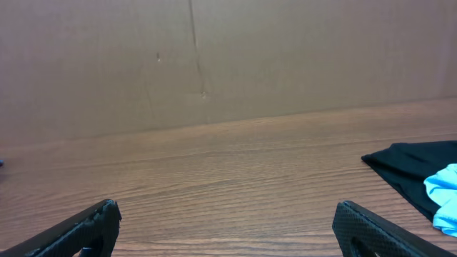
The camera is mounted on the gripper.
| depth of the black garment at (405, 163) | 36.3 cm |
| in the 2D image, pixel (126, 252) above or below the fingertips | Below |
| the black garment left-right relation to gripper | Right |
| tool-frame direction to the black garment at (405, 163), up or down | Down |
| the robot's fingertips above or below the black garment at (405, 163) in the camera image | Below |
